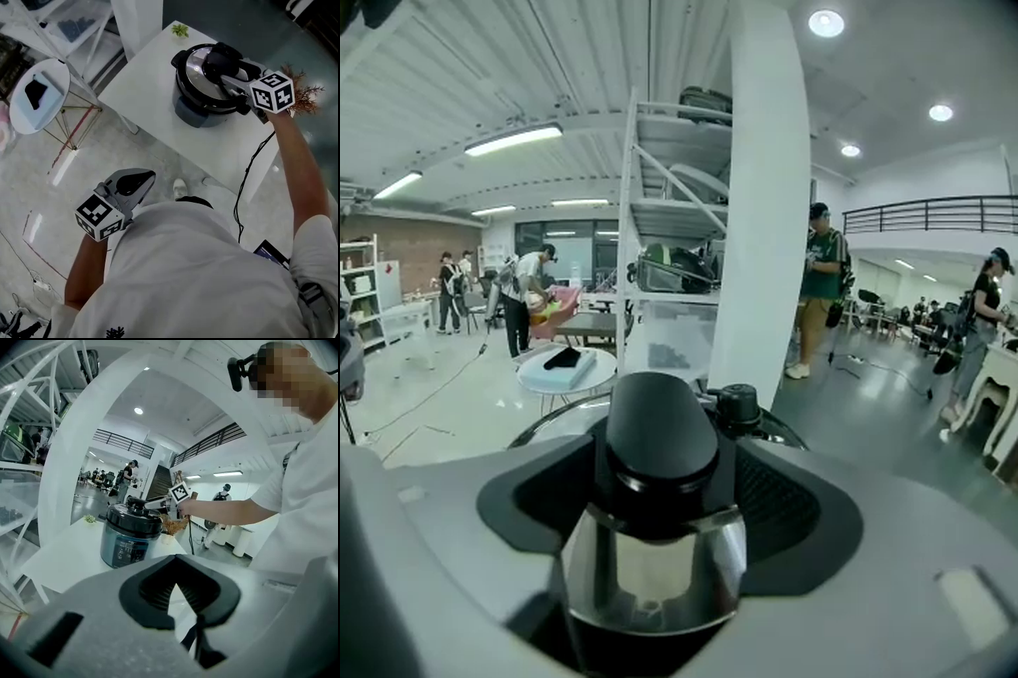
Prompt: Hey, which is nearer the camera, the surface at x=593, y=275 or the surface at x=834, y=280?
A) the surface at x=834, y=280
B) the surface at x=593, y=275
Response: A) the surface at x=834, y=280

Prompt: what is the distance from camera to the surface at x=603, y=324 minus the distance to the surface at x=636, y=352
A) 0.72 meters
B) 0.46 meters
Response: A) 0.72 meters

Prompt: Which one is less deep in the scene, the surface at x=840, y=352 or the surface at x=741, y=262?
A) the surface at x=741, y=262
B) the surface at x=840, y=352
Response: A) the surface at x=741, y=262

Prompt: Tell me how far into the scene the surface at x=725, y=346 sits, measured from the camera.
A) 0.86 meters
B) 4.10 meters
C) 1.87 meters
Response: A) 0.86 meters

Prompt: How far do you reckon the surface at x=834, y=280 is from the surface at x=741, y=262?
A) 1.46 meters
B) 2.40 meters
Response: A) 1.46 meters

